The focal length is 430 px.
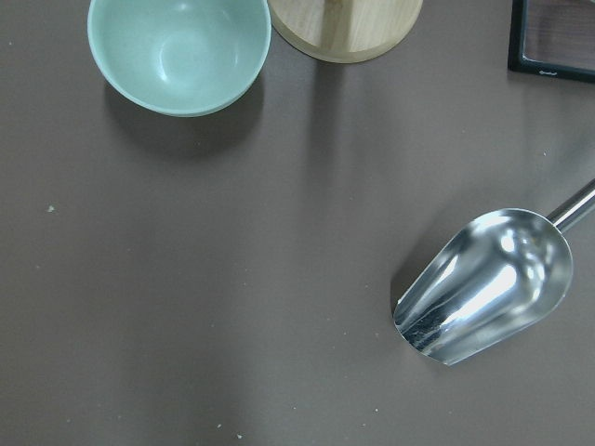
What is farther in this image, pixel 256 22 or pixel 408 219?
pixel 408 219

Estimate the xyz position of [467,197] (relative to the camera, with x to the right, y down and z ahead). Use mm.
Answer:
(151, -22, 386)

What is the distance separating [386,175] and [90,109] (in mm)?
262

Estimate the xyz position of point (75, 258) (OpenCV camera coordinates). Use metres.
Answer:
(-0.187, 0.031, 0.360)

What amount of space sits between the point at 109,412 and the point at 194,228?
167 millimetres

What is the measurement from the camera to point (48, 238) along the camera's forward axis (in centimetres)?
36.0

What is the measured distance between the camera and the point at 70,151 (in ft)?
1.20

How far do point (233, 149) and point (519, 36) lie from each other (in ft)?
0.91

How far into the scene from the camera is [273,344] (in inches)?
14.47

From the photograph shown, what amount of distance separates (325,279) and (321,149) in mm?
114

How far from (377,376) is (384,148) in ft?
0.66

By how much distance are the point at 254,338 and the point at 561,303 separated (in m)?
0.28

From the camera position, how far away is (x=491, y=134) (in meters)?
0.39

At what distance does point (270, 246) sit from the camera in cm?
37.2

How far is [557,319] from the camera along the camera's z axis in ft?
1.26

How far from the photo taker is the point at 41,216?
1.181ft

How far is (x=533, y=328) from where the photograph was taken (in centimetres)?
38.3

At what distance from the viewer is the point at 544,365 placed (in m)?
0.38

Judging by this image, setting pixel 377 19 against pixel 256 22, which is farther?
pixel 377 19

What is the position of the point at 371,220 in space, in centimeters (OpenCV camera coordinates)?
(6.4, -0.1, 37.9)
